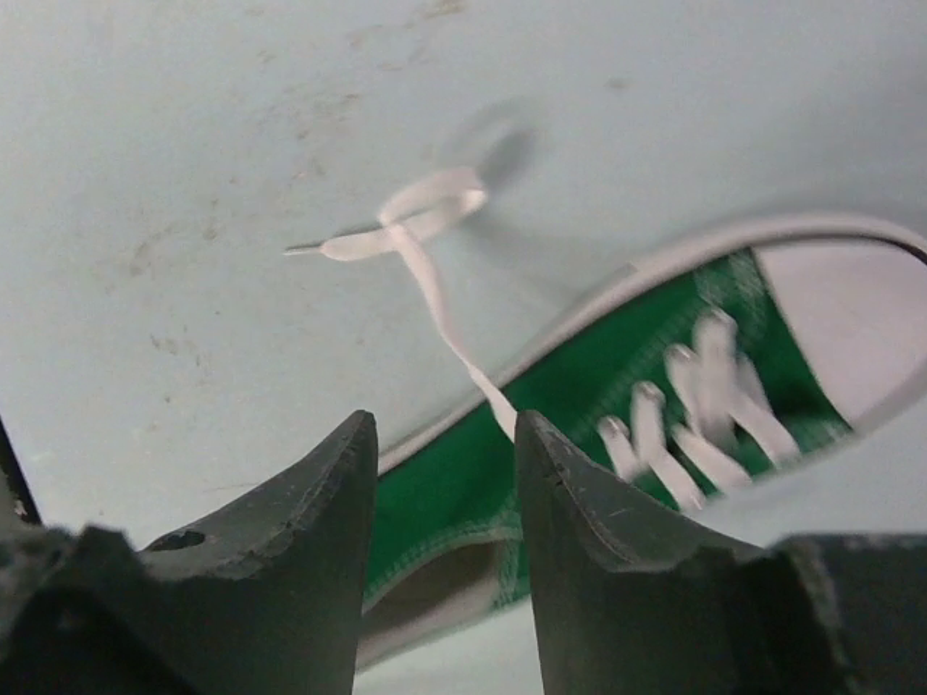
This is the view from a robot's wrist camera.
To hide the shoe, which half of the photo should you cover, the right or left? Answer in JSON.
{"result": "right"}

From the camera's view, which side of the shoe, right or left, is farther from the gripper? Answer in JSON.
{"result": "right"}

